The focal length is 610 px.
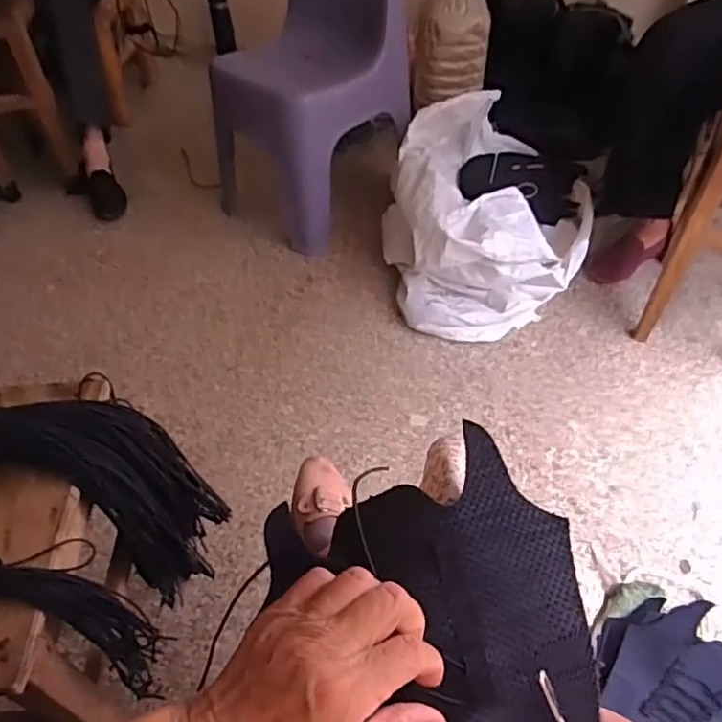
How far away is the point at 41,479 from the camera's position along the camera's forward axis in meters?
0.554

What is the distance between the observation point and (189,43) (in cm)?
214.0

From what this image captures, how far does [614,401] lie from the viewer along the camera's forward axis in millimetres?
1149

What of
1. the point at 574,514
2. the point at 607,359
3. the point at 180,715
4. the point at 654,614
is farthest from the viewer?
the point at 607,359

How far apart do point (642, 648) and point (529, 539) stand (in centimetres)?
58.6

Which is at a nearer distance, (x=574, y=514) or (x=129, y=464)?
(x=129, y=464)

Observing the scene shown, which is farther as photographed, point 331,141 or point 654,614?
point 331,141

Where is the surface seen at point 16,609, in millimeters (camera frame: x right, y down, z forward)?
(-280, 204, 460)

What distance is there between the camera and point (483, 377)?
1.216 metres

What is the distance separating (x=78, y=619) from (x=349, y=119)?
4.037ft

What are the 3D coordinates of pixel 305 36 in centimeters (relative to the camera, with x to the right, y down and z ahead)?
(-11.9, -67.0, 152.2)

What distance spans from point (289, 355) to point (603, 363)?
24.74 inches

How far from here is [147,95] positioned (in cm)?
213.2

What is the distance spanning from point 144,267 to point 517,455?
952 millimetres

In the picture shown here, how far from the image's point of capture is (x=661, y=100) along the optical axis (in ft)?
4.297

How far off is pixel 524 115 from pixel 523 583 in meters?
1.877

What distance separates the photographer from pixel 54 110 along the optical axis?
63.14 inches

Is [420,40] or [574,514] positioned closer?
[574,514]

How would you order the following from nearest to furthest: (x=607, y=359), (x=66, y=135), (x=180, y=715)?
(x=180, y=715) < (x=607, y=359) < (x=66, y=135)

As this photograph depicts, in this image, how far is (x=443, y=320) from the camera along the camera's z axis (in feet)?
4.164

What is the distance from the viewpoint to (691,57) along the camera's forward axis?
126.6 cm

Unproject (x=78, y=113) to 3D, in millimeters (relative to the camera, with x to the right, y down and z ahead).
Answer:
(-682, -561, 1637)

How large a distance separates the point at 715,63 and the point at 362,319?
78.2 cm
